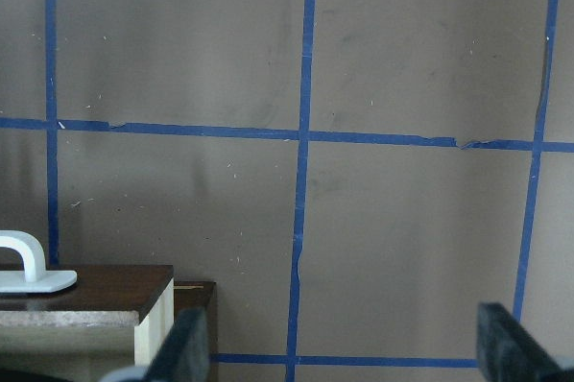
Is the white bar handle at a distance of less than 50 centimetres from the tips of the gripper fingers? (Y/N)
Y
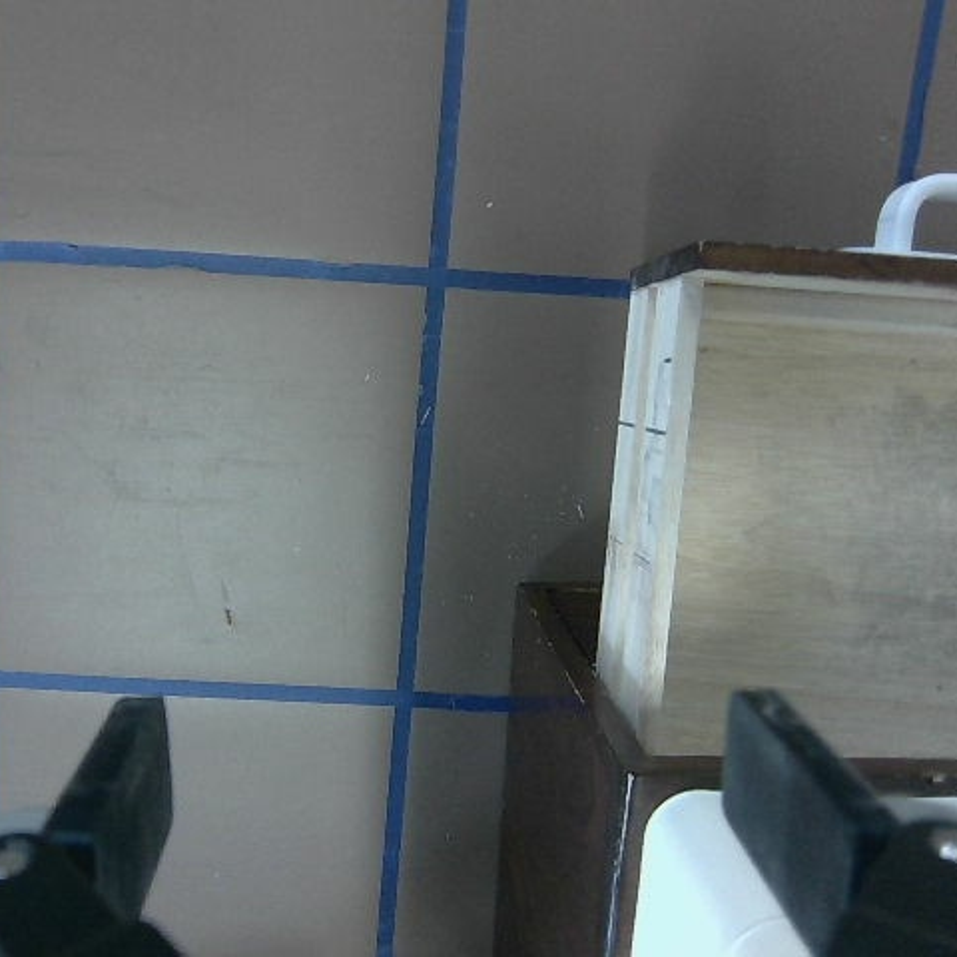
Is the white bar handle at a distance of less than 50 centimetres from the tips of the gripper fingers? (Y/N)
Y
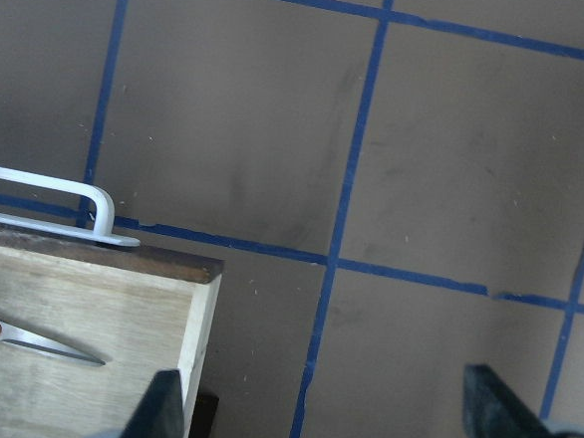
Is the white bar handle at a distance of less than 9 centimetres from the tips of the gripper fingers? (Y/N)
N
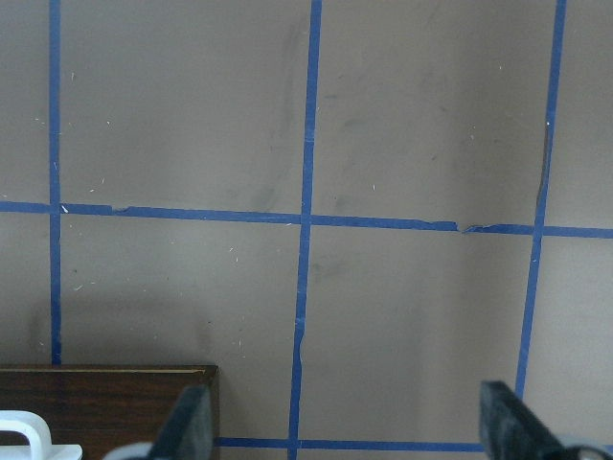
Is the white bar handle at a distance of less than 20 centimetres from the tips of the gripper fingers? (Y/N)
N
